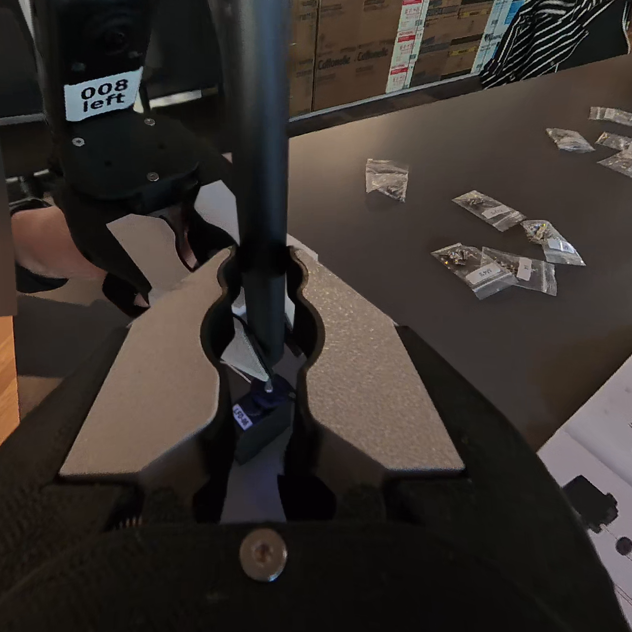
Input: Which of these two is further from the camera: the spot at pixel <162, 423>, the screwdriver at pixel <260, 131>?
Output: The screwdriver at pixel <260, 131>.
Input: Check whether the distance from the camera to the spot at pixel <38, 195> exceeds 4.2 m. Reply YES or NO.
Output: NO.
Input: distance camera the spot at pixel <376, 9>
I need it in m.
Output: About 2.593 m.
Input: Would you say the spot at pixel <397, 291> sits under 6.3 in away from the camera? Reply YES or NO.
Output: NO.
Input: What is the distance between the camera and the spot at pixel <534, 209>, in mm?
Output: About 435 mm.
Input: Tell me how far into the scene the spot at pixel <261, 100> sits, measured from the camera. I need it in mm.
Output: About 91 mm.
